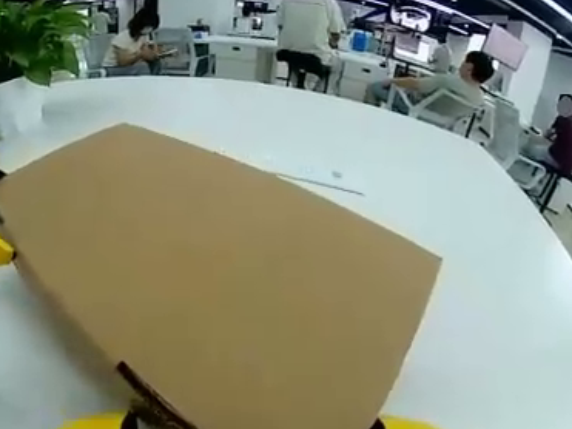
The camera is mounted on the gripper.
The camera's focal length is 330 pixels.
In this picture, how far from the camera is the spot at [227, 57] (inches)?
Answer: 112.3 inches
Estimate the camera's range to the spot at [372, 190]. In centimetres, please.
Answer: 44.5 centimetres
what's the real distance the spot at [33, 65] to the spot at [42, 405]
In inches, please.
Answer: 24.2 inches
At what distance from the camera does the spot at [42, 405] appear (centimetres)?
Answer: 13.7 centimetres
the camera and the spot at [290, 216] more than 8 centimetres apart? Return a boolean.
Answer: true
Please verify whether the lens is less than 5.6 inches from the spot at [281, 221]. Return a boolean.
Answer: false
